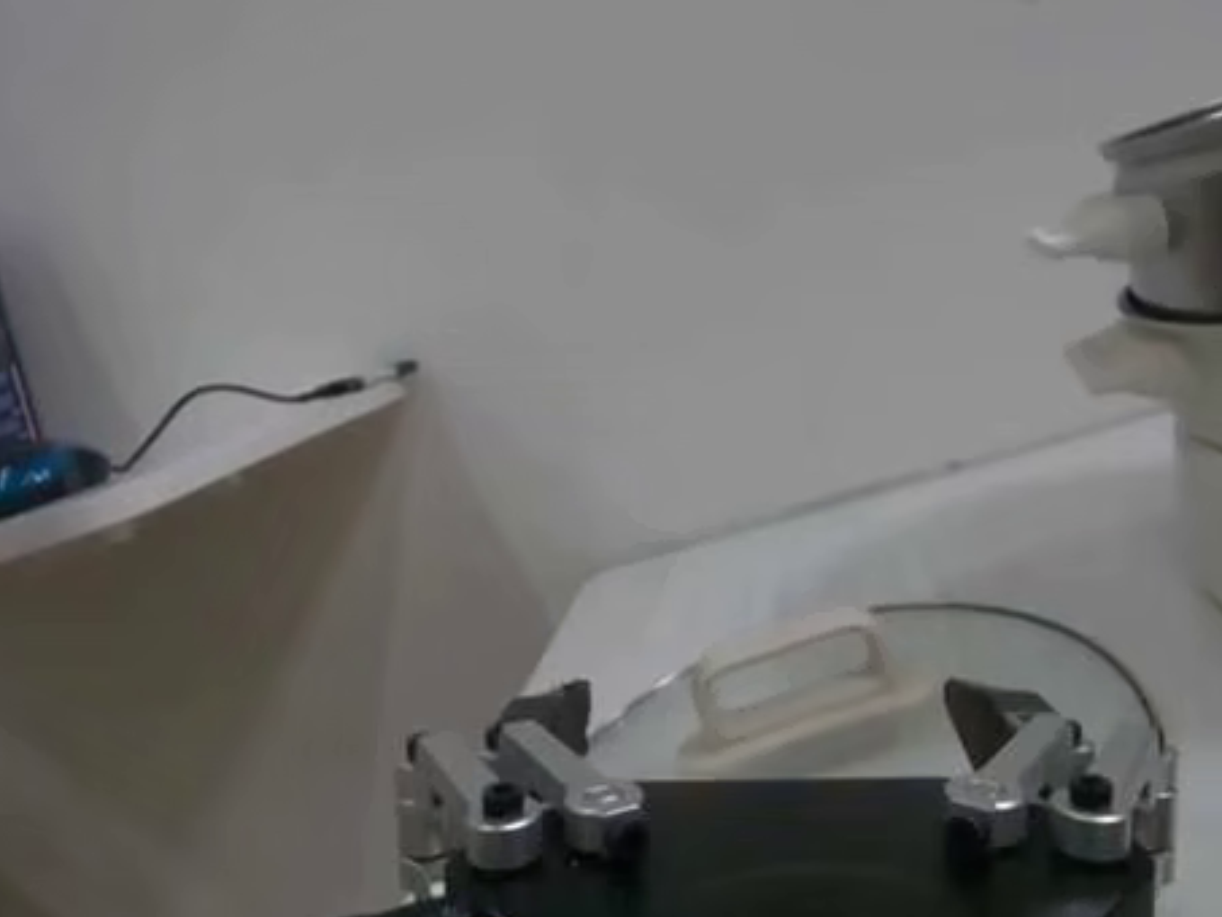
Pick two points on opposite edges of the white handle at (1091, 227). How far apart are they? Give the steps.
True span ≈ 5.0 cm
Edge pixels: (1042, 227), (1169, 227)
Apparent span = 1169 − 1042 = 127 px
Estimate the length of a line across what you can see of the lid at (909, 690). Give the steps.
True span ≈ 25.6 cm
Edge pixels: (645, 694), (1135, 687)
Apparent span = √((1135 − 645)² + (694 − 687)²) = 490 px
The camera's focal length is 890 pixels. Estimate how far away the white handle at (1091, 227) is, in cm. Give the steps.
Depth = focal length × true span / apparent span = 890 × 5.0 / 127 = 35.0 cm
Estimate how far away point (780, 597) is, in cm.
59.2
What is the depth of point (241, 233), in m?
0.718
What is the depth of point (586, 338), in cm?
72.1
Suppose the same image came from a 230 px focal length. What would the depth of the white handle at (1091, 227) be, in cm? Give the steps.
Depth = focal length × true span / apparent span = 230 × 5.0 / 127 = 9.1 cm
